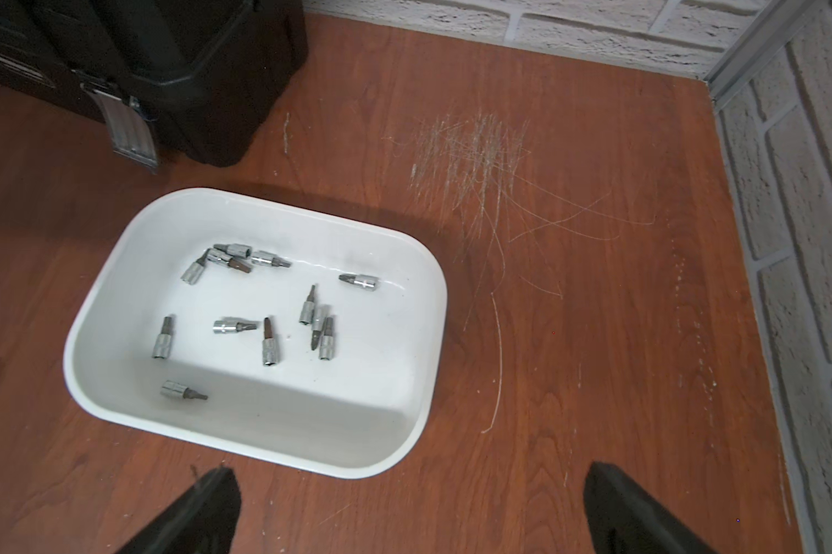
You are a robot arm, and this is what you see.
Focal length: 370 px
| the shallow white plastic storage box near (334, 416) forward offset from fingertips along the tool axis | 157 mm |
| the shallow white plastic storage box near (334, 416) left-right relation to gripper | left |
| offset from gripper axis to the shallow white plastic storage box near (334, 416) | 65 mm to the left and 136 mm down |
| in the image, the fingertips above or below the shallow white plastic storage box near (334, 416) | below |
